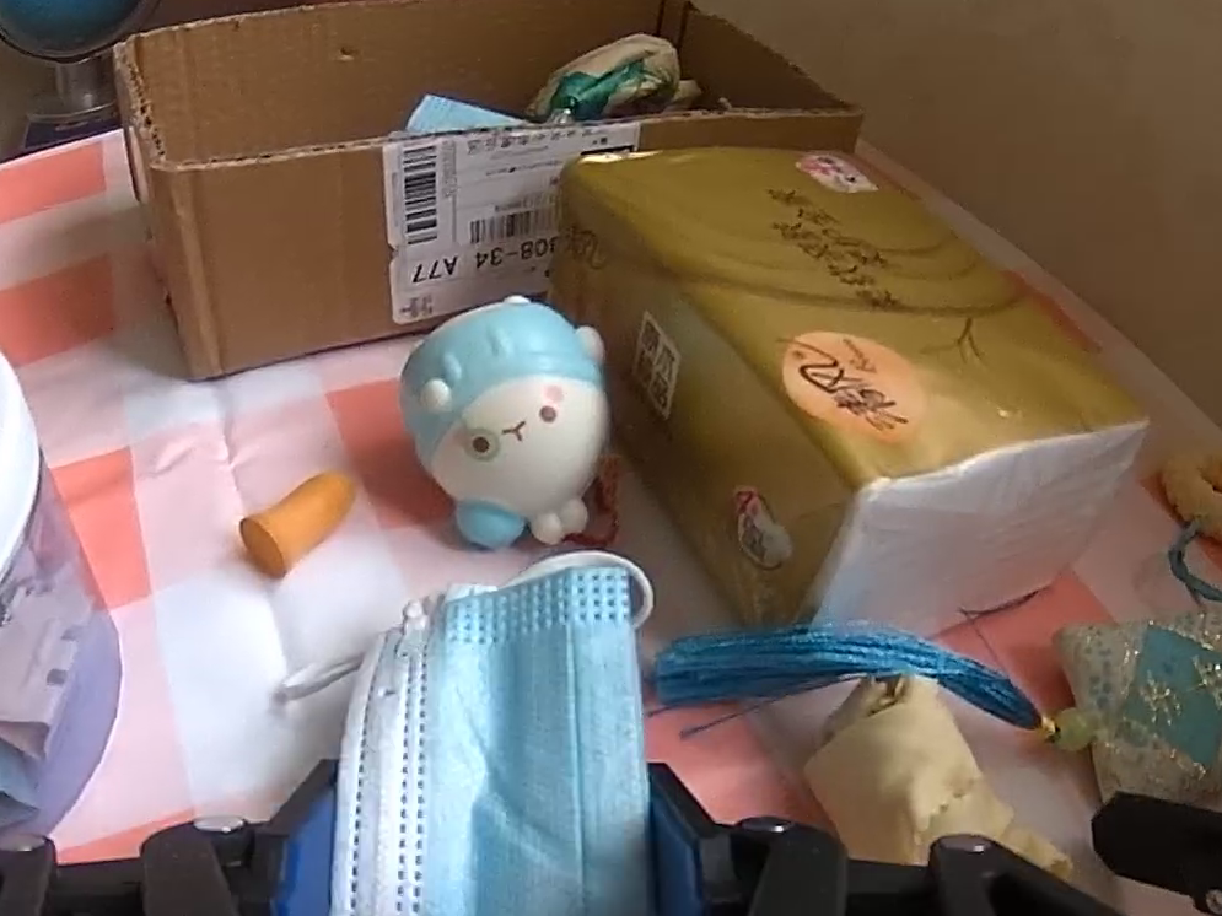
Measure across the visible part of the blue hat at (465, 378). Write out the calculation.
Actual size ≈ 4.2 cm
Edge pixels: (401, 406), (577, 330)
Size in pixels = √((577 − 401)² + (406 − 330)²) = 192 px
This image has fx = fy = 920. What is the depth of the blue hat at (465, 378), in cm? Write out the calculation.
Distance from the camera = focal length × actual size / size in pixels = 920 × 4.2 / 192 = 20.1 cm
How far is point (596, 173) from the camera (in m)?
0.22
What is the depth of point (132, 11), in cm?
82.6
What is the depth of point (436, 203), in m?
0.23
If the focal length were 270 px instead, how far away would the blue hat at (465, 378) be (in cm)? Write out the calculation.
Distance from the camera = focal length × actual size / size in pixels = 270 × 4.2 / 192 = 5.9 cm
